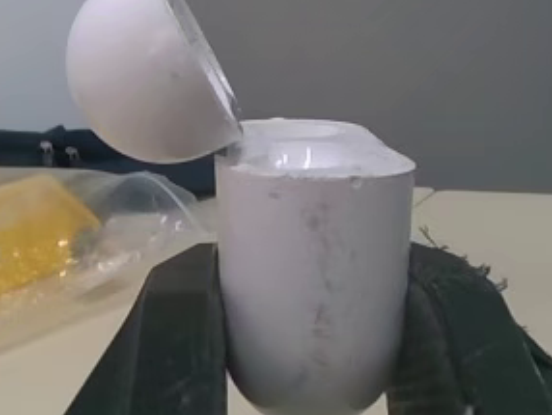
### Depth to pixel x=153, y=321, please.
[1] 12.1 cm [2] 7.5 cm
[2]

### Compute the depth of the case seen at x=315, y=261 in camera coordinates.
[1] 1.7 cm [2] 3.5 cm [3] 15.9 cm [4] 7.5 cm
[4]

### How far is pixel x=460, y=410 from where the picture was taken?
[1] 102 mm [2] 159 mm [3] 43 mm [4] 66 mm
[4]

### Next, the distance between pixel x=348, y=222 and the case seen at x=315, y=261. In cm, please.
0.5 cm

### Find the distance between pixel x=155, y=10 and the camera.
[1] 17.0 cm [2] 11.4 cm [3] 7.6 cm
[3]

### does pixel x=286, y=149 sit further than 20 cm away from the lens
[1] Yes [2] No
[2]

